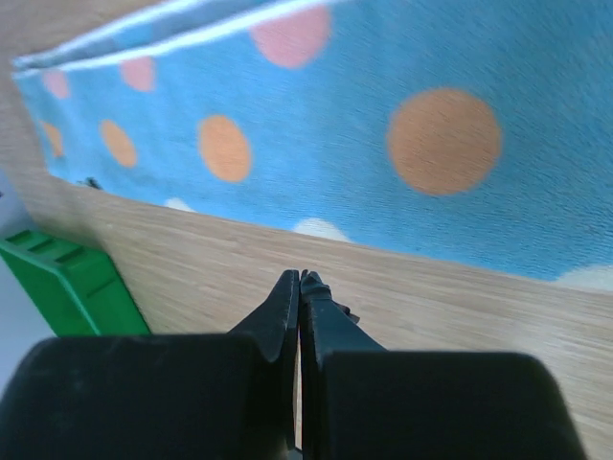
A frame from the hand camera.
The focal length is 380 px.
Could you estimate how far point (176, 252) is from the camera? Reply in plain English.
Depth: 36.9 centimetres.
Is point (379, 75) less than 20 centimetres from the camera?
yep
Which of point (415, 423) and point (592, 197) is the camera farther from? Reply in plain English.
Point (592, 197) is farther.
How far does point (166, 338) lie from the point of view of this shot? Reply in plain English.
Around 3.4 centimetres.
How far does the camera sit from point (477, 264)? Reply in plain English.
The depth is 16.4 centimetres.
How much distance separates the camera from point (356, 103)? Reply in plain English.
Estimated at 16.4 centimetres.
